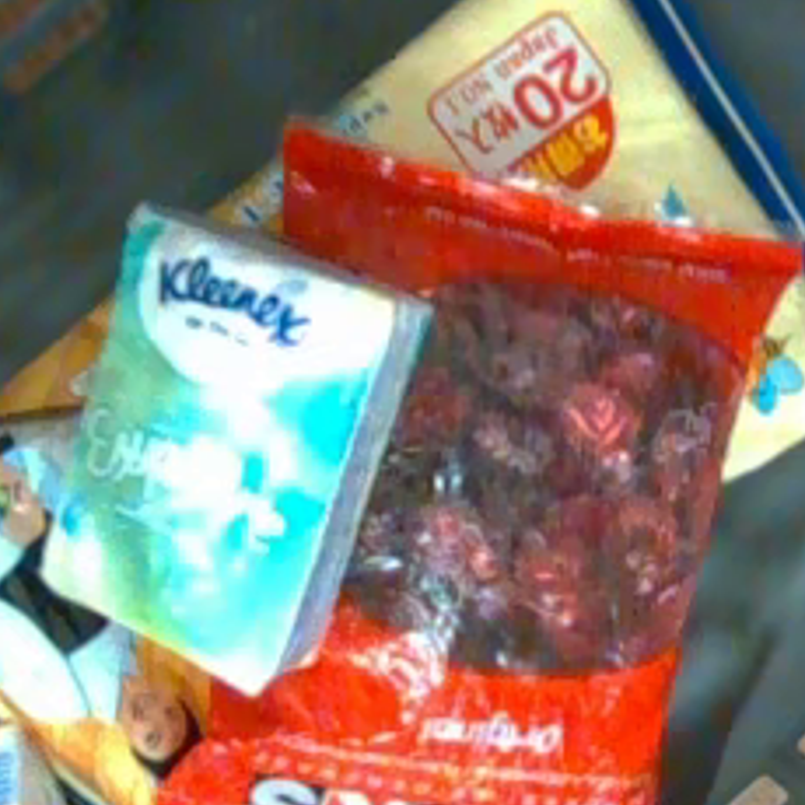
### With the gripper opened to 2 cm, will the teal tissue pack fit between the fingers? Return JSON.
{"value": false}

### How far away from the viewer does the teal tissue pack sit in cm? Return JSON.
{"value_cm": 19.1}

